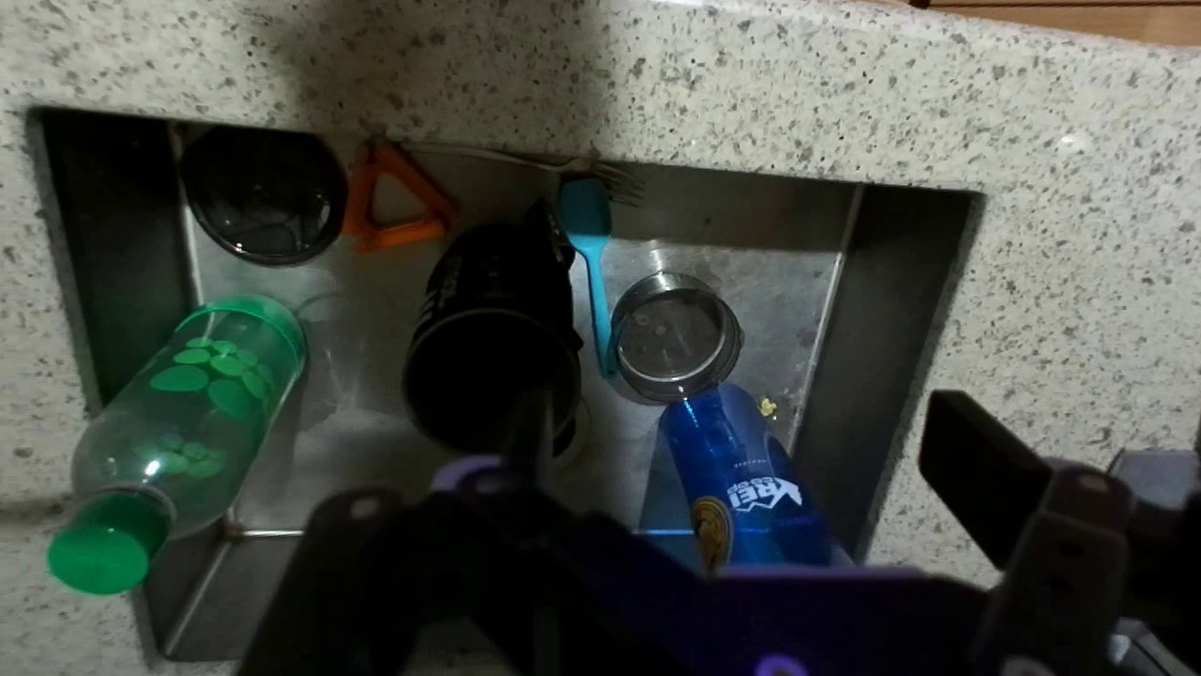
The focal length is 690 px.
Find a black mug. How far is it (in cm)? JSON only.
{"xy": [490, 383], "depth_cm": 45.4}
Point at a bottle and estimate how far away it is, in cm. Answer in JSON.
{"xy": [173, 439], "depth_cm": 36.5}
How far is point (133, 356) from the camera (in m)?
0.446
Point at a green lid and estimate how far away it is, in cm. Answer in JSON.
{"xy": [106, 545], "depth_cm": 31.8}
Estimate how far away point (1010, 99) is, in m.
0.392
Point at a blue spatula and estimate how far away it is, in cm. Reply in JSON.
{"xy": [585, 217], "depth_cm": 53.0}
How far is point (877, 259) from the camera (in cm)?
54.3
